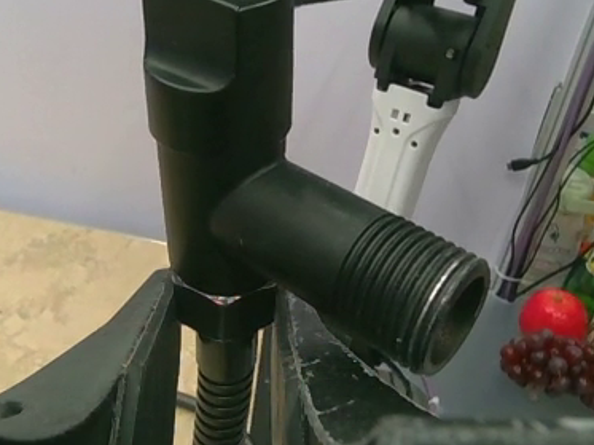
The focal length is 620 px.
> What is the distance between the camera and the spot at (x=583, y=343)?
approx. 0.744 metres
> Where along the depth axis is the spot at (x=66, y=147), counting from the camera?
approx. 0.876 metres
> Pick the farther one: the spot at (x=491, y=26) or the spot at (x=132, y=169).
the spot at (x=132, y=169)
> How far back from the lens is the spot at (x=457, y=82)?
approx. 0.487 metres
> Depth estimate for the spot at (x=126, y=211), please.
approx. 0.917 metres
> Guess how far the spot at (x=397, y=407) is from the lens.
approx. 0.076 metres
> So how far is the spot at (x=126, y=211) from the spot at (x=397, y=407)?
approx. 0.883 metres
